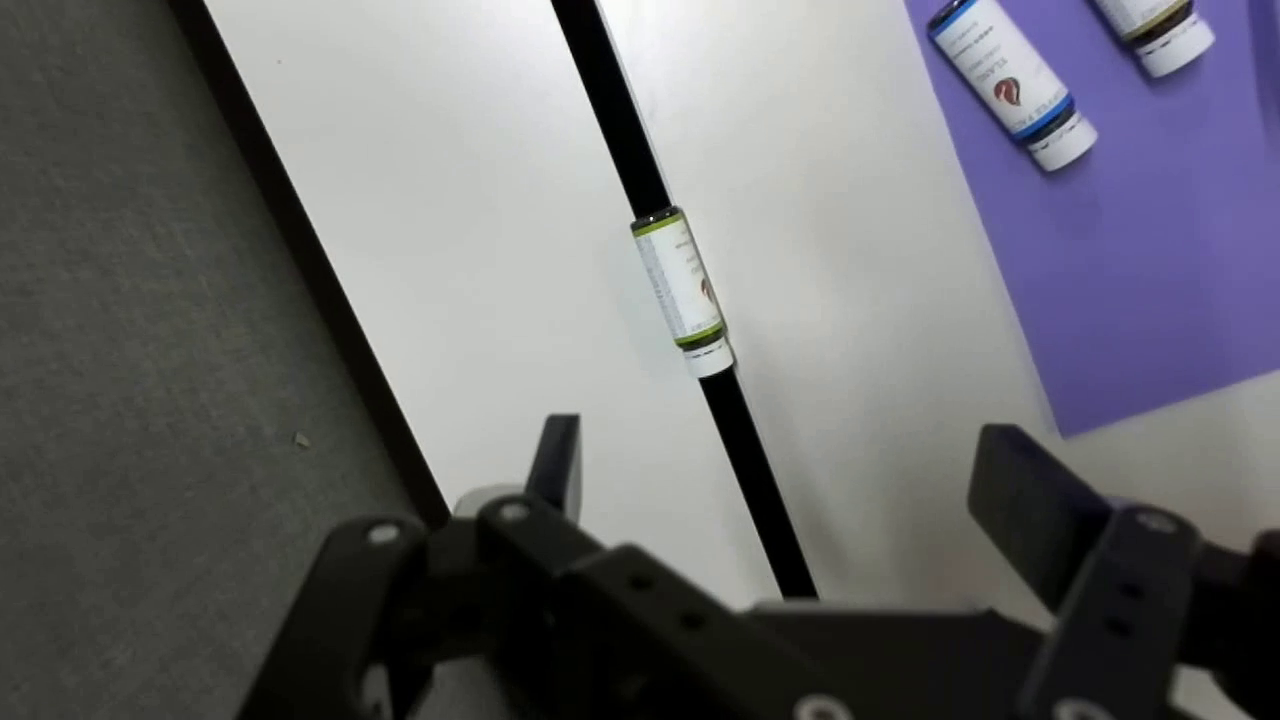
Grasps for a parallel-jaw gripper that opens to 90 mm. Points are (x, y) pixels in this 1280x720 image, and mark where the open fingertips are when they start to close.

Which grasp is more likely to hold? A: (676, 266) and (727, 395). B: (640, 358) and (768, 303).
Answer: B

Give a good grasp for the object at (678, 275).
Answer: [[642, 308], [733, 274]]

